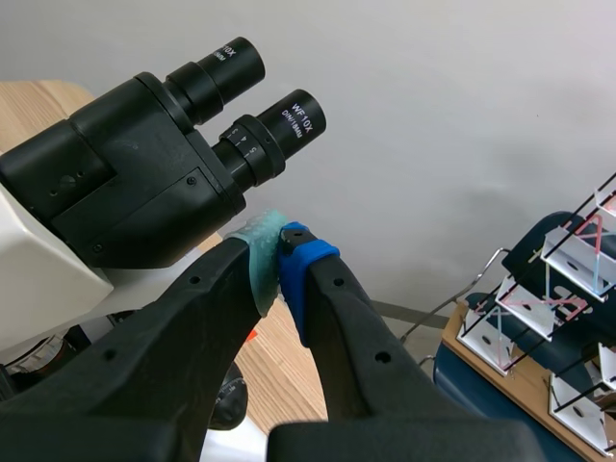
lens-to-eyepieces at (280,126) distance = 7.6 in
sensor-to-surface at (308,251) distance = 4.1 in
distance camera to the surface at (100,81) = 40.2 in
